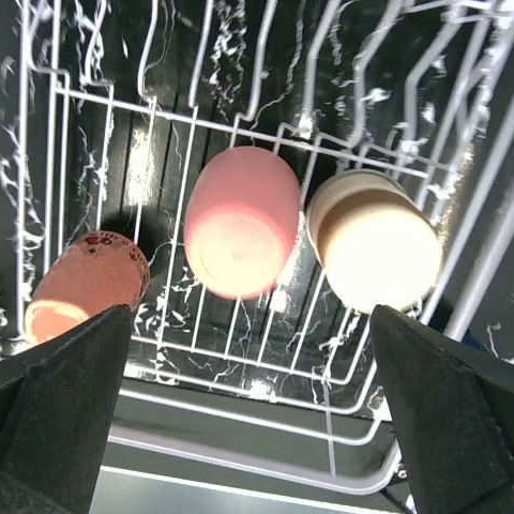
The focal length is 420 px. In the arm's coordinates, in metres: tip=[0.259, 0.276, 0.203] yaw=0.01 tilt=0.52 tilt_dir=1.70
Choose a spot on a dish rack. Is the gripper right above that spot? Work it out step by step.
Dish rack: pixel (429, 176)
Going straight down, the gripper lands at: (261, 253)
Error right in the image ~ 0.123 m
Error up in the image ~ 0.019 m
Image right, in the arm's axes = (cos(yaw), sin(yaw)) = (cos(0.01), sin(0.01)) = (1.000, 0.010)
Image up, in the arm's axes = (-sin(yaw), cos(yaw)) = (-0.010, 1.000)
Move = error right * image right + error up * image up = 0.123 * (1.000, 0.010) + 0.019 * (-0.010, 1.000) = (0.123, 0.020) m
Target = tip + move = (0.259, 0.276) + (0.123, 0.020) = (0.382, 0.296) m
Length of the move = sqrt(0.123**2 + 0.020**2) = 0.125 m
Lined up (within 0.02 m)? 0.125 >= 0.02, so no
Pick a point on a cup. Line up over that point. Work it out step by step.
Cup: pixel (102, 273)
Going straight down, the gripper lands at: (261, 253)
Error right in the image ~ -0.109 m
Error up in the image ~ -0.033 m
Image right, in the arm's axes = (cos(yaw), sin(yaw)) = (cos(0.01), sin(0.01)) = (1.000, 0.010)
Image up, in the arm's axes = (-sin(yaw), cos(yaw)) = (-0.010, 1.000)
Move = error right * image right + error up * image up = -0.109 * (1.000, 0.010) + (-0.033) * (-0.010, 1.000) = (-0.109, -0.034) m
Target = tip + move = (0.259, 0.276) + (-0.109, -0.034) = (0.150, 0.242) m
Length of the move = sqrt((-0.109)**2 + (-0.034)**2) = 0.114 m
Lined up before the move (within 0.02 m)? 0.114 >= 0.02, so no
